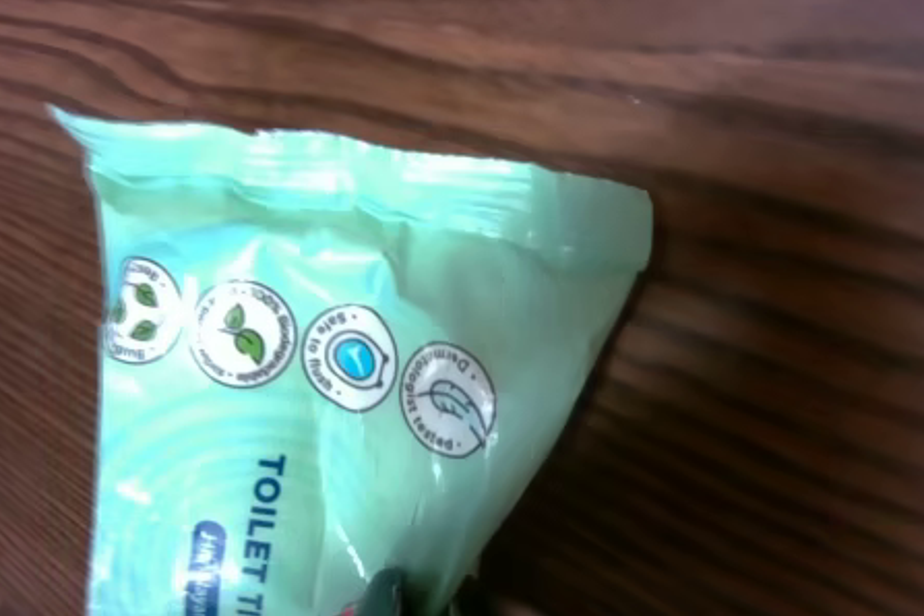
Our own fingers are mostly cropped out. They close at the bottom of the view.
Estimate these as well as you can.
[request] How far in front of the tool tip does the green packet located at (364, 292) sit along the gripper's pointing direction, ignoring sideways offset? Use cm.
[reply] 2.6
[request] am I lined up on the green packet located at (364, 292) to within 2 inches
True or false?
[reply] true
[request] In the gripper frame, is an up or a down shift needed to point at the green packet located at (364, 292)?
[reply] up
